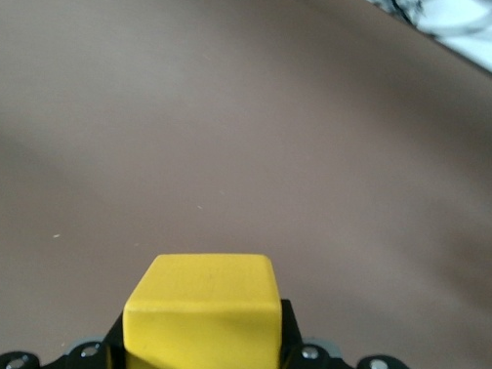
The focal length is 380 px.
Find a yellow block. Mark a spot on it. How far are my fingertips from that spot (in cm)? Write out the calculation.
Where the fingertips would meet: at (212, 319), depth: about 16.4 cm
Yellow block: at (201, 317), depth: about 11.9 cm
Ahead = object depth - fingertip depth = 11.9 - 16.4 = -4.5 cm
Right of the fingertips: about -0.1 cm
Down from the fingertips: about -1.7 cm
Straight-line distance = sqrt(ahead^2 + right^2 + down^2) = sqrt((-4.5)^2 + (-0.1)^2 + (-1.7)^2) = 4.8 cm
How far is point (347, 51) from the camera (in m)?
0.46
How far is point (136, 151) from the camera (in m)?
0.48
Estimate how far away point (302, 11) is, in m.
0.46
